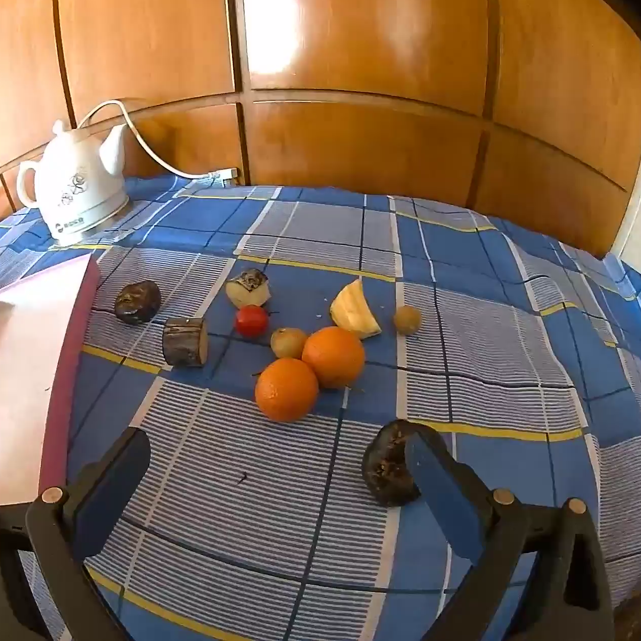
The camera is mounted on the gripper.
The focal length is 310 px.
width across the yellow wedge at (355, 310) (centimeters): 3.0
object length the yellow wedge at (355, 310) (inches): 1.7
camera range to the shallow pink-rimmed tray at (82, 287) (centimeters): 25.3
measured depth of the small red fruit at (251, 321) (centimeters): 23.2
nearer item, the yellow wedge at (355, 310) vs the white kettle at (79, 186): yellow wedge
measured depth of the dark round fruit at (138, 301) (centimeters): 24.7
